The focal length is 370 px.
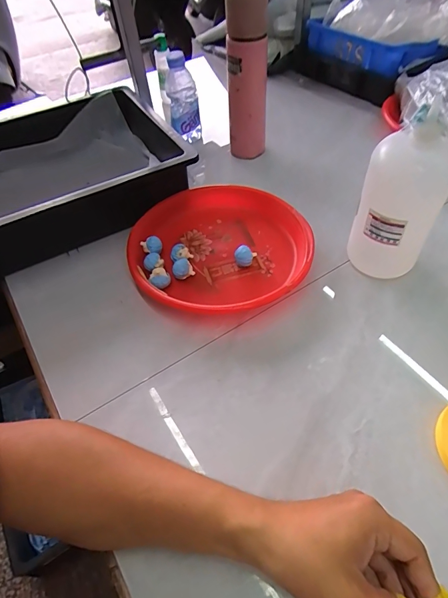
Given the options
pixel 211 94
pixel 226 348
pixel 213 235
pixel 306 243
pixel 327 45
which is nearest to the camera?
pixel 226 348

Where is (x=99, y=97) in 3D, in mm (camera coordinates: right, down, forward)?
(-228, -370, 686)

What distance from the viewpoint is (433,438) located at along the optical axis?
1.231 ft

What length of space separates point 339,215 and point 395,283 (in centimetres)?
18.9

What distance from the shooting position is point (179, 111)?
700 millimetres

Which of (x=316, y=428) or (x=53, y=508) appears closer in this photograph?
(x=53, y=508)

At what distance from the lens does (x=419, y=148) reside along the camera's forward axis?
15.45 inches

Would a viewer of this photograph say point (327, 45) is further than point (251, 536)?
Yes

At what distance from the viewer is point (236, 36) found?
550 mm

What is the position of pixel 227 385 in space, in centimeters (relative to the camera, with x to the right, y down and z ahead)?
(0.4, 9.8, 42.5)

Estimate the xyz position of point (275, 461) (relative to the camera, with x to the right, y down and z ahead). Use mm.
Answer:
(51, 162, 372)

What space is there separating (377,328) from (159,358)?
27.3 centimetres

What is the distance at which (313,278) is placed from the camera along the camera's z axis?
517 mm

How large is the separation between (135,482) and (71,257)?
37.7 centimetres

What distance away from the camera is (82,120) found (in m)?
0.692

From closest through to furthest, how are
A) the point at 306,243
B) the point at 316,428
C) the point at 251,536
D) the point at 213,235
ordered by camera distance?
1. the point at 251,536
2. the point at 316,428
3. the point at 306,243
4. the point at 213,235

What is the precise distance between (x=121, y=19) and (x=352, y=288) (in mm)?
627

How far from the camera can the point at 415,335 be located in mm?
461

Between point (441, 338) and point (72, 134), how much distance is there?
69.9 centimetres

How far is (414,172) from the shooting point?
400 mm

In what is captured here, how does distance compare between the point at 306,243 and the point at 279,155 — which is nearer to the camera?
the point at 306,243

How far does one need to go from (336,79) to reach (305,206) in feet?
1.244

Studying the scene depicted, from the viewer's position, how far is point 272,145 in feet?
2.408
